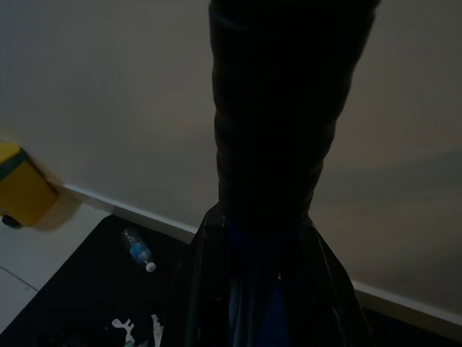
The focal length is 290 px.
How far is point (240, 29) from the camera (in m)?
0.065
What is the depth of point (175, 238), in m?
1.012
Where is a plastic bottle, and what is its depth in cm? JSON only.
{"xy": [138, 250], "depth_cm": 94.8}
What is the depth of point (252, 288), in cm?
8.1
